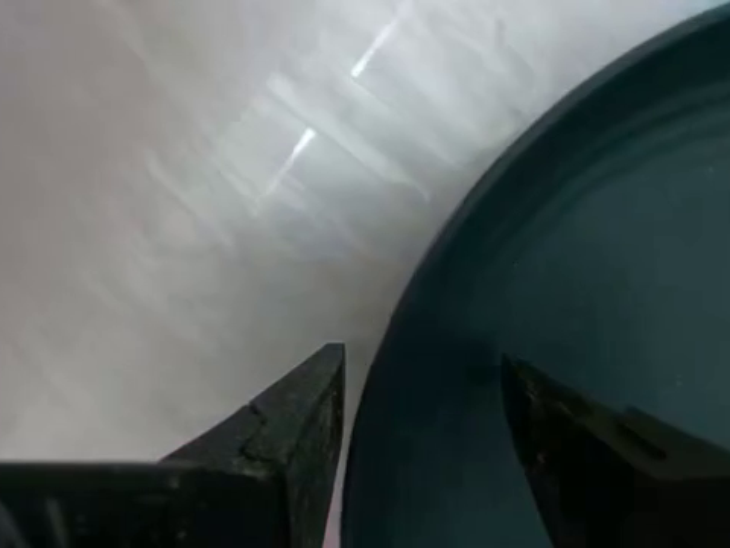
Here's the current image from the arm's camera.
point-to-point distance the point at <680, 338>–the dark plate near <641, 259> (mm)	22
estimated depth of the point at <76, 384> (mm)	114
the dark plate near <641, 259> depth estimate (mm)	112
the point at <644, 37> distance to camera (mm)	111
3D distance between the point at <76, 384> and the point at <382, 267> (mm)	76
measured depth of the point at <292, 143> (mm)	111
